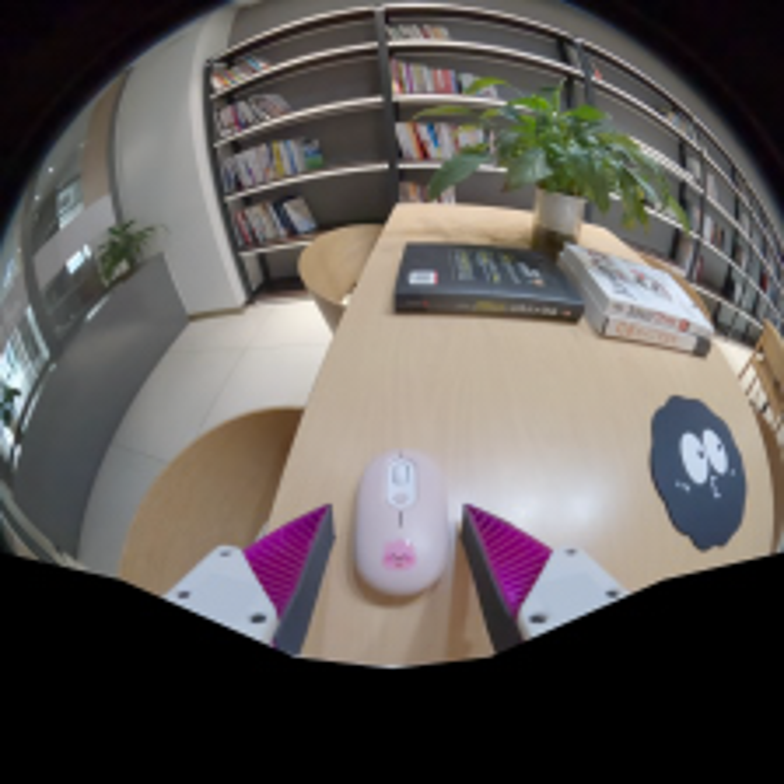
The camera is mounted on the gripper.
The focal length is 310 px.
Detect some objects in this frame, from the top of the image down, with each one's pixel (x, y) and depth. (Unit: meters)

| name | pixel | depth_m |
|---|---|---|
| white book | [299, 211] | 1.651 |
| wooden chair | [330, 267] | 0.703 |
| black book | [432, 278] | 0.377 |
| wooden chair | [222, 488] | 0.314 |
| pink computer mouse | [400, 533] | 0.163 |

